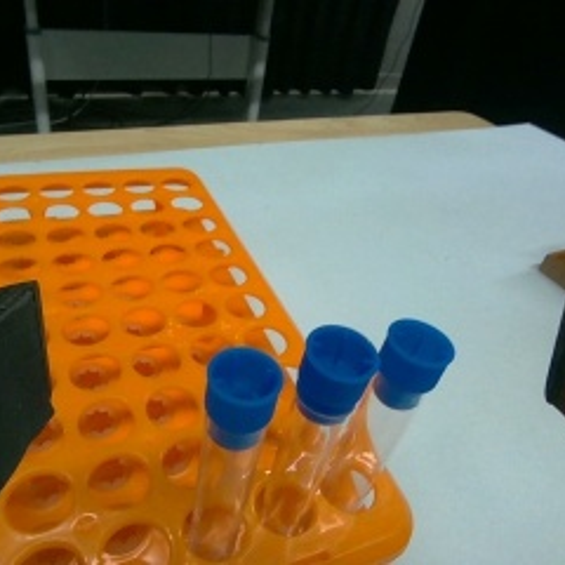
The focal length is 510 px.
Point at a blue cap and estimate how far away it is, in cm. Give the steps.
Pixel: (243, 370)
Edges: (243, 349), (243, 448)
Apparent size = 448 - 349 = 99 px
Real size ≈ 2.2 cm
Distance from the camera = focal length * real size / apparent size = 510 * 2.2 / 99 = 11.3 cm
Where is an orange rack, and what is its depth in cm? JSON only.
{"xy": [156, 295], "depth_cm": 22.4}
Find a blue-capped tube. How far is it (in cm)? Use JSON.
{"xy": [417, 349], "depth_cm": 12.4}
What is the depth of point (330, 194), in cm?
42.7
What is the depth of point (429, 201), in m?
0.446
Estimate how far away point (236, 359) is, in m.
0.113
